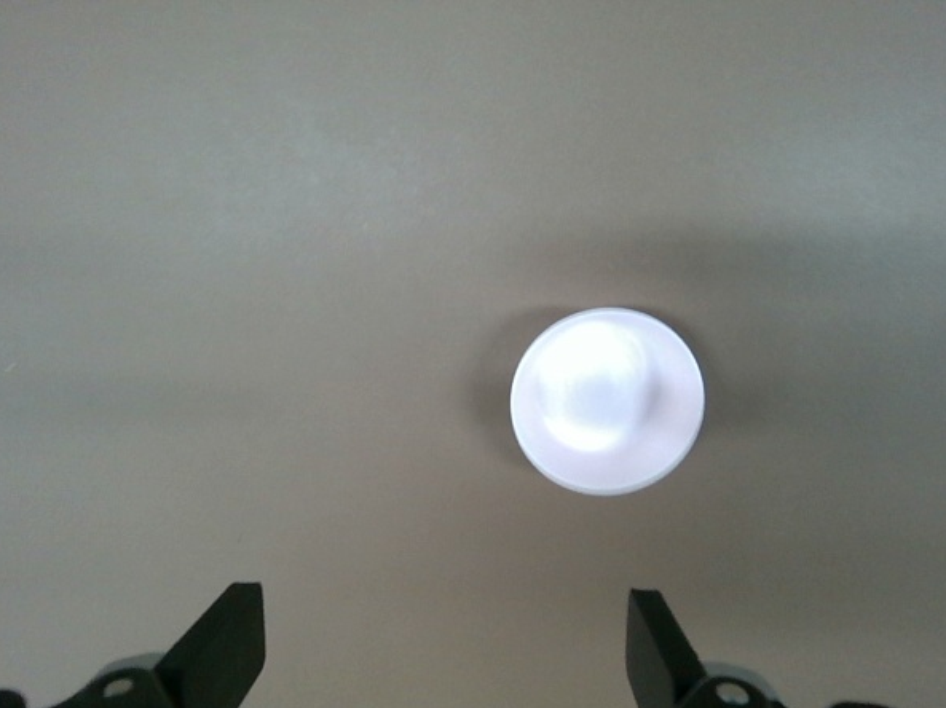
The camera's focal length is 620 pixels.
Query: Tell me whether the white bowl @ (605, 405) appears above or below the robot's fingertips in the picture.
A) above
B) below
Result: A) above
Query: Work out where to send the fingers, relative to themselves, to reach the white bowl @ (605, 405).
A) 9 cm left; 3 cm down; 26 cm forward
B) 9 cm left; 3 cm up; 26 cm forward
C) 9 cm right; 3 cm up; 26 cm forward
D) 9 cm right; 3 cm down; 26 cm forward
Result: C) 9 cm right; 3 cm up; 26 cm forward
